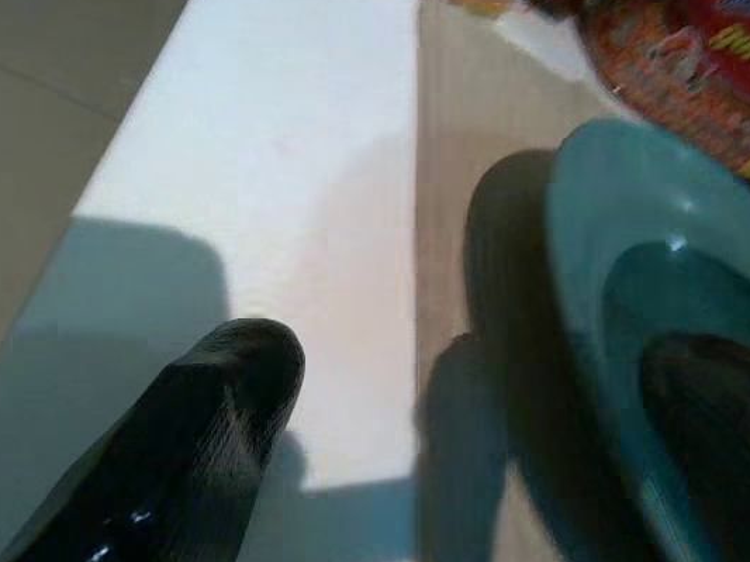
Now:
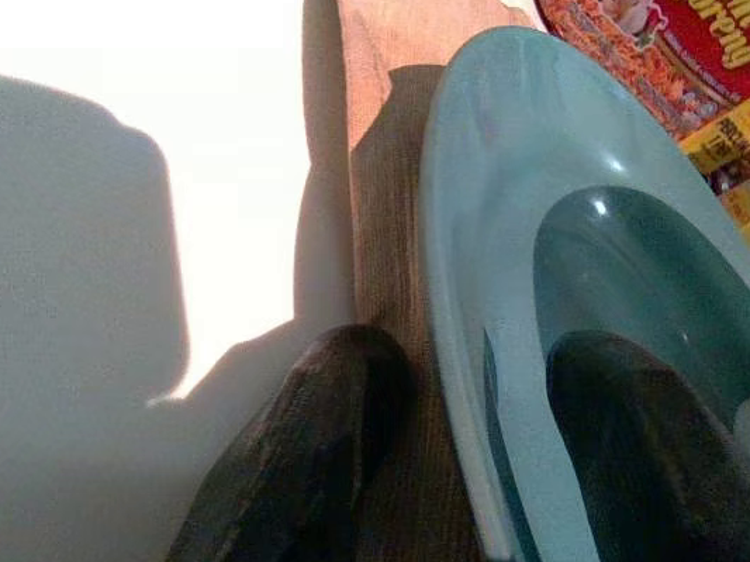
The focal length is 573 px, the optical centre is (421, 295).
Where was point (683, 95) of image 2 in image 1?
[740, 124]
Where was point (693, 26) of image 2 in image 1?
[740, 66]
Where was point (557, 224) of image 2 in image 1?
[642, 260]
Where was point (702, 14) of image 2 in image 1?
[746, 56]
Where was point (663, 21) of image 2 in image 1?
[711, 67]
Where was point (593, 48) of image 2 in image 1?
[651, 98]
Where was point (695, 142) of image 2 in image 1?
out of view
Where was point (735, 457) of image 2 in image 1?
on the gripper
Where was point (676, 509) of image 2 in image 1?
on the gripper
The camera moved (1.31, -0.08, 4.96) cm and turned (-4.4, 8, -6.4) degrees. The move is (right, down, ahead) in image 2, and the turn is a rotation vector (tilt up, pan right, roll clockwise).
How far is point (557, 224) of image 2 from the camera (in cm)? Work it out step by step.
In image 1: (642, 260)
Lens distortion: small
Without the rotation = (642, 260) rotated by (4.4, -8, 6.4) degrees = (560, 238)
Disparity in y = 238 − 224 = 14 px
Pixels from centre = 238 − 295 = -57 px
Depth = (focal length × move down − pixels from centre × move ahead) ÷ disparity = (573 × (-0.08) − (-57) × 4.96) ÷ 14 = (-45.84 − (-282.72)) ÷ 14 = 236.88 ÷ 14 = 16.9 cm
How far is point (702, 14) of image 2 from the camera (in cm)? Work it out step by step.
In image 1: (746, 56)
Lens distortion: small
Without the rotation = (746, 56) rotated by (4.4, -8, 6.4) degrees = (681, 54)
Disparity in y = 54 − 14 = 40 px
Pixels from centre = 54 − 295 = -241 px
Depth = (focal length × move down − pixels from centre × move ahead) ÷ disparity = (573 × (-0.08) − (-241) × 4.96) ÷ 40 = (-45.84 − (-1195.36)) ÷ 40 = 1149.52 ÷ 40 = 28.7 cm
